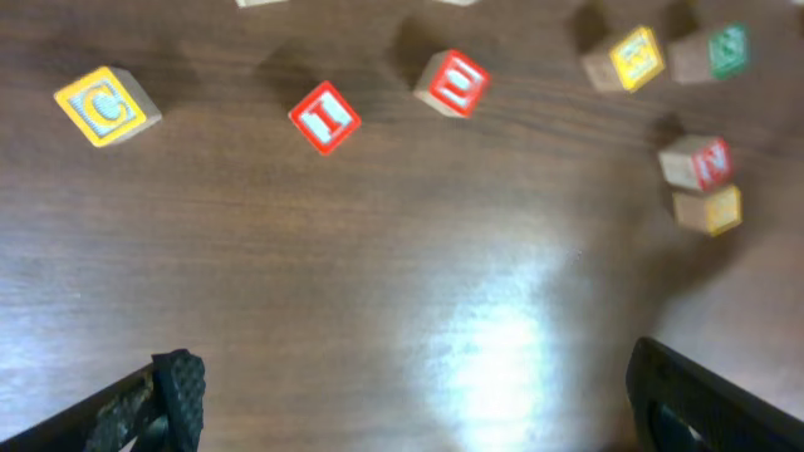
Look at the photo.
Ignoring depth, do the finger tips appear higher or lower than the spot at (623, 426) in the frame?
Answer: higher
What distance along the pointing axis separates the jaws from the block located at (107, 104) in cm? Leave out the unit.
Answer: 13.8
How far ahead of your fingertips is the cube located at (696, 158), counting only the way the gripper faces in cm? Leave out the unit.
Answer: 23.1
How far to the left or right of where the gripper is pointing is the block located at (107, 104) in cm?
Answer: left: 14.8
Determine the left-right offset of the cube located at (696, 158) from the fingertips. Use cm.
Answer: right: 22.5
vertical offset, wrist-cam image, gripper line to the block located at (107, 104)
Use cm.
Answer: up: 3.8
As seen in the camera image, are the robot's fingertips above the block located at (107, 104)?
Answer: no
